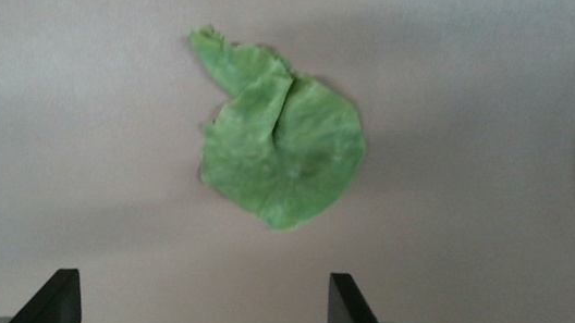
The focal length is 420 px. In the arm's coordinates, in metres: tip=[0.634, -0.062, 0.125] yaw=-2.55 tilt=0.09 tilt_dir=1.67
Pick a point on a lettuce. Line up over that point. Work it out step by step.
Lettuce: pixel (281, 140)
Where the gripper would land: (224, 194)
Error right in the image: about 0.039 m
Error up in the image: about 0.036 m
Image right, in the arm's axes = (cos(yaw), sin(yaw)) = (cos(-2.55), sin(-2.55)) = (-0.830, -0.558)
Image up, in the arm's axes = (-sin(yaw), cos(yaw)) = (0.558, -0.830)
Move = error right * image right + error up * image up = 0.039 * (-0.830, -0.558) + 0.036 * (0.558, -0.830) = (-0.012, -0.052) m
Goal = tip + move = (0.634, -0.062) + (-0.012, -0.052) = (0.622, -0.114) m
Distance to move = sqrt((-0.012)^2 + (-0.052)^2) = 0.053 m
Lined up before the move (within 0.02 m)? 0.053 >= 0.02, so no
